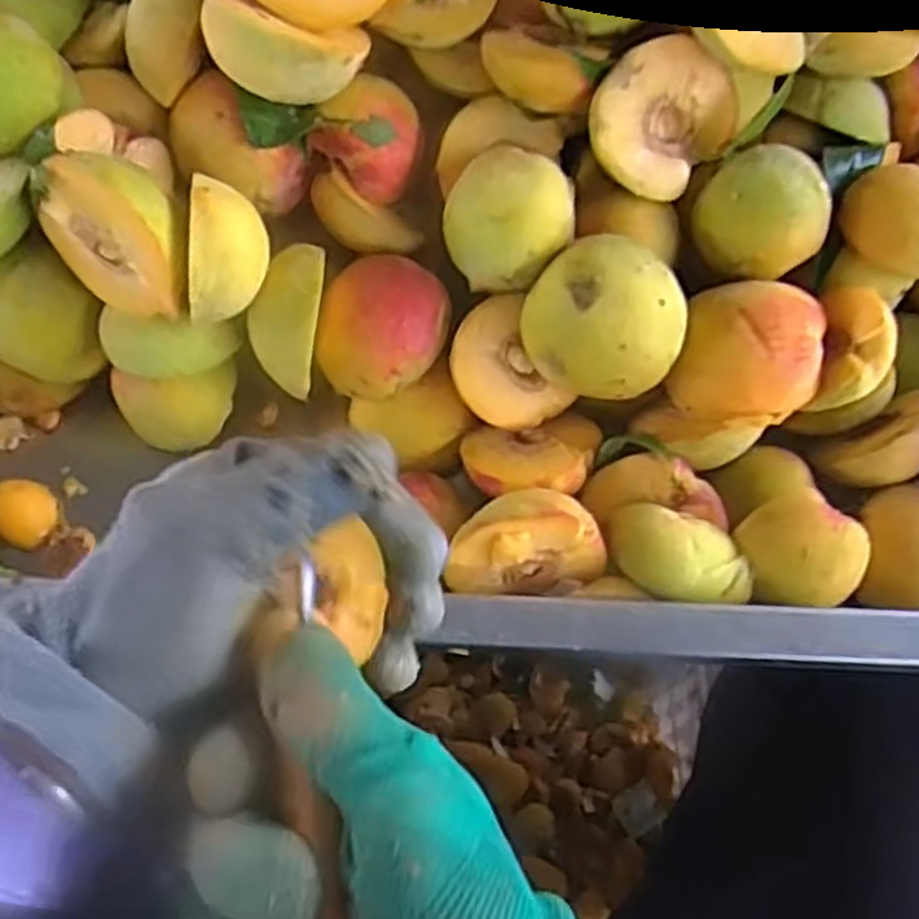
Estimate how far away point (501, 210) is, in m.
0.380
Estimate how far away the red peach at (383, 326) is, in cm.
42.9
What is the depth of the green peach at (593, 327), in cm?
39.5
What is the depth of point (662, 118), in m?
0.387
